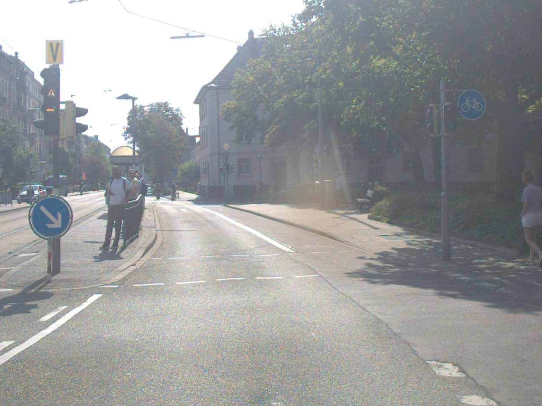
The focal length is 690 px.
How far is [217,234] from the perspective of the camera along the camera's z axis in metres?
20.6

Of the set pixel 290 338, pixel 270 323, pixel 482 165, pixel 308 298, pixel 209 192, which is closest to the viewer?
pixel 290 338

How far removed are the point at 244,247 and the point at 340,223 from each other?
7.00 metres

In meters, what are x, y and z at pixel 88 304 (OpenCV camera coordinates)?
(-2.35, 1.25, 8.82)

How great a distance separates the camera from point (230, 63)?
69.0m

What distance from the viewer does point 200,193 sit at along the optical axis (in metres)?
73.4

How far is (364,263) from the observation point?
13.7 meters

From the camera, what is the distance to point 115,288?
33.5ft

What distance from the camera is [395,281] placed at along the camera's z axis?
10.7 metres

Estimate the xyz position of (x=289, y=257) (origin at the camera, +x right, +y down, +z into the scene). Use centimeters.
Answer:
(39, 111, 1478)

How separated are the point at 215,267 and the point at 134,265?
1548mm

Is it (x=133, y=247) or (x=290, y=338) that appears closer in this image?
(x=290, y=338)

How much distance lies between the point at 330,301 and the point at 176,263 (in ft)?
16.6

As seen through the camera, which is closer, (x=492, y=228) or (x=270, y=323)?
(x=270, y=323)

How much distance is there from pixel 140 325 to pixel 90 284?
3.14m

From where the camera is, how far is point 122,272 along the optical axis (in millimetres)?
11793

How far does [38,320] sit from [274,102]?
49.5m

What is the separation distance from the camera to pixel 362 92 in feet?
69.1

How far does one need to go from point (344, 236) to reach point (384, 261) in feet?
17.7

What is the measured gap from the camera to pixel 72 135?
11.5 metres

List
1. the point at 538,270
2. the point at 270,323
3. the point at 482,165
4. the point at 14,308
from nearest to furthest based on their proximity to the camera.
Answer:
the point at 270,323
the point at 14,308
the point at 538,270
the point at 482,165

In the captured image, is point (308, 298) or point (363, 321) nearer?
point (363, 321)

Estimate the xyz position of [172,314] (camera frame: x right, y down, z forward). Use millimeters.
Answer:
(-1152, 1248, 8097)
